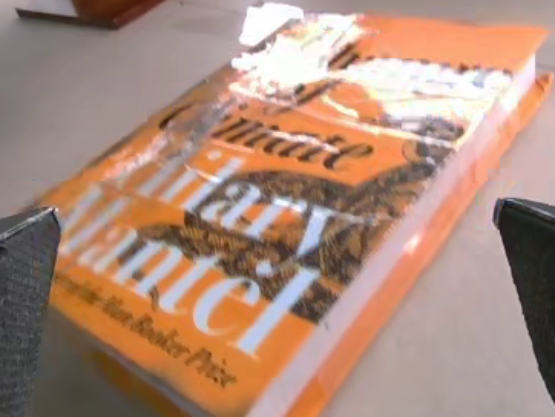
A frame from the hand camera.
Operator: Along the viewing direction, how far away is the spot at (380, 78)?
Robot: 25.1 centimetres
Operator: the spot at (525, 106) further than 50 centimetres from cam
Robot: nope
Operator: Estimate how far from the lens the spot at (520, 94) is.
Robot: 24.4 centimetres
Operator: Which would the camera see as farther away: the spot at (304, 364) or the spot at (92, 252)?
Robot: the spot at (92, 252)
Operator: Is the spot at (129, 330) or is the spot at (495, 60) the farther one from the camera?
Robot: the spot at (495, 60)
Operator: What distance is there between the spot at (380, 78) and the spot at (304, 364)?
Robot: 13.4 centimetres
Operator: From the spot at (129, 330), how far is the spot at (525, 106)?
Robot: 17.5 centimetres
